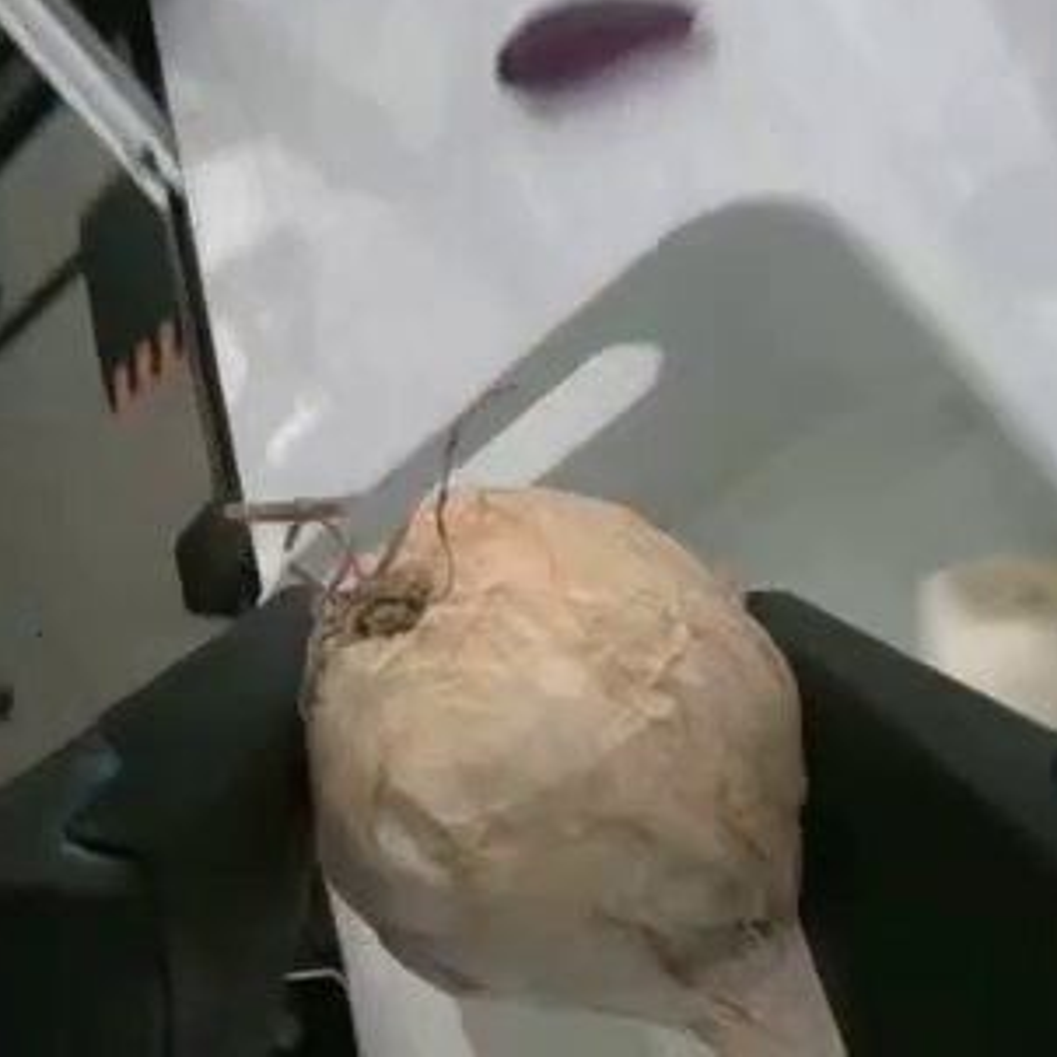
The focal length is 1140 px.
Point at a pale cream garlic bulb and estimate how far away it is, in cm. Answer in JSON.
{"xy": [554, 701], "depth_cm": 8.1}
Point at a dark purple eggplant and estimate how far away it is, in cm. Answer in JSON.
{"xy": [617, 22], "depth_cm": 31.0}
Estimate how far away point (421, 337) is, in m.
0.342
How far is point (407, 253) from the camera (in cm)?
35.5
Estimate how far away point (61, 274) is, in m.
2.241
